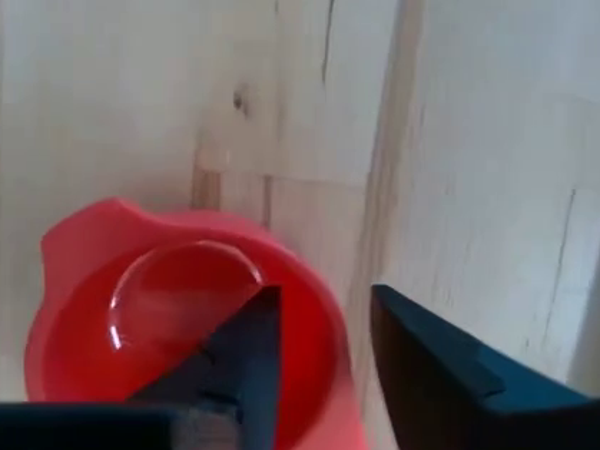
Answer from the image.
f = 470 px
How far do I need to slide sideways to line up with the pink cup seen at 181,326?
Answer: Left by 3.6 centimeters.
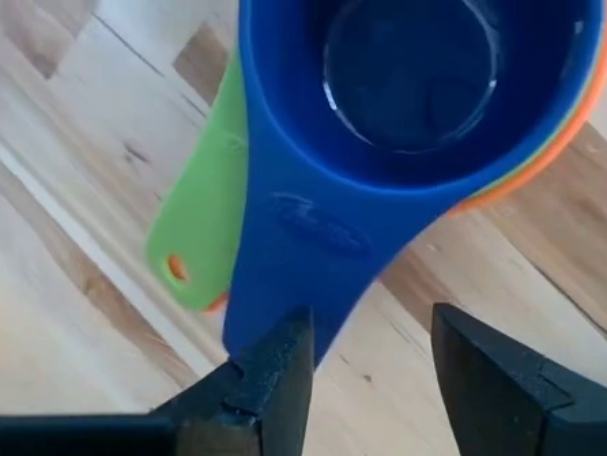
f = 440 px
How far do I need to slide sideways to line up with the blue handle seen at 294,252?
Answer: Left by 2.1 centimeters.
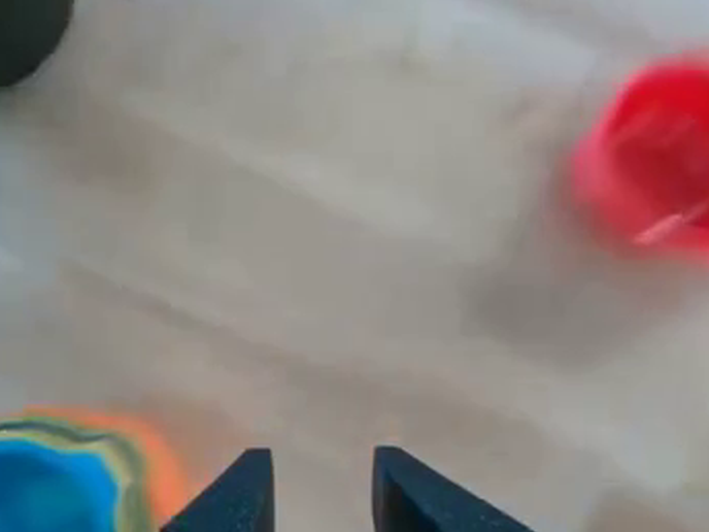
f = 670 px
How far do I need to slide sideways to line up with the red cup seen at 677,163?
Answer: Right by 12.8 centimeters.
